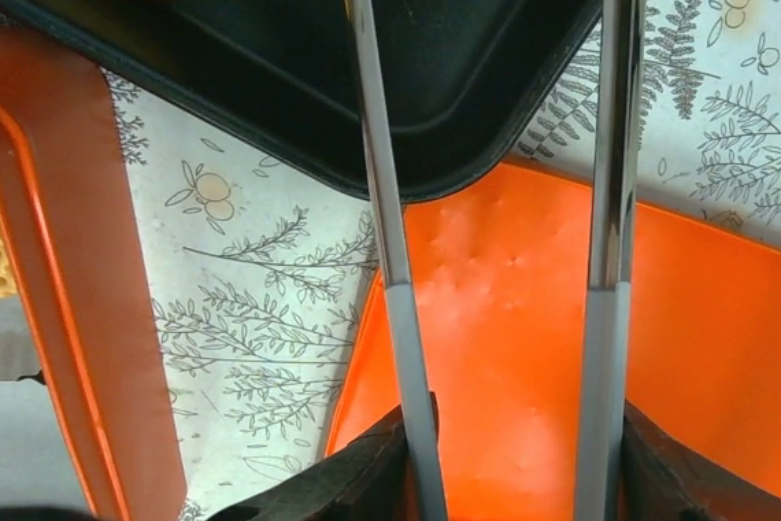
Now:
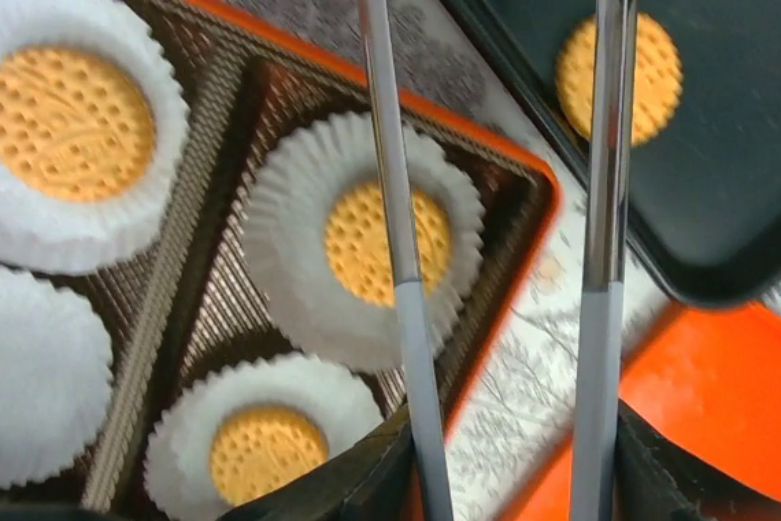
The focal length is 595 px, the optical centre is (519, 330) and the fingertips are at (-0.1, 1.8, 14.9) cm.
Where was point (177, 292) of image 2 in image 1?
out of view
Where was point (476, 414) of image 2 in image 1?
[228, 372]
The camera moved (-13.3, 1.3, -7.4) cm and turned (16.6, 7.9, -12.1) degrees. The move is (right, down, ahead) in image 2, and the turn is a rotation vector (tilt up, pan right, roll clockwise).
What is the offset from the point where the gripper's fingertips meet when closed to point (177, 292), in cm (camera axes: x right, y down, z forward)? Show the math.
In image 1: out of view, so can't triangulate
Depth by eye ≈ 19.5 cm
Right of the camera = (x - centre x) × depth / focal length = (177 - 519) × 19.5 / 595 = -11.2 cm
Down from the camera = (y - centre y) × depth / focal length = (292 - 330) × 19.5 / 595 = -1.2 cm
Offset = (right, down, depth) - fingertips = (-11.2, -1.2, 19.5) - (-0.1, 1.8, 14.9) = (-11.1, -3.0, 4.6) cm
Is that point where the fingertips would close? no
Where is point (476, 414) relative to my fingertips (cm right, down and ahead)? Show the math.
In image 1: (228, 372)
Lens distortion: small
Without the rotation = (228, 372) rotated by (-16.6, -7.9, 12.1) degrees = (77, 482)
Disparity in x = 77 - 476 = -399 px
Pixels from centre = 77 - 519 = -442 px
Depth = (focal length × move right - pixels from centre × move ahead) / disparity = (595 × (-13.3) - (-442) × (-7.4)) / (-399) = (-7913.5 - 3270.8) / (-399) = -11184.3 / (-399) = 28.0 cm
Right of the camera = (x - centre x) × depth / focal length = (476 - 519) × 28.0 / 595 = -2.0 cm
Down from the camera = (y - centre y) × depth / focal length = (414 - 330) × 28.0 / 595 = 4.0 cm
Offset = (right, down, depth) - fingertips = (-2.0, 4.0, 28.0) - (-0.1, 1.8, 14.9) = (-1.9, 2.2, 13.1) cm
Is that point where the fingertips would close? no
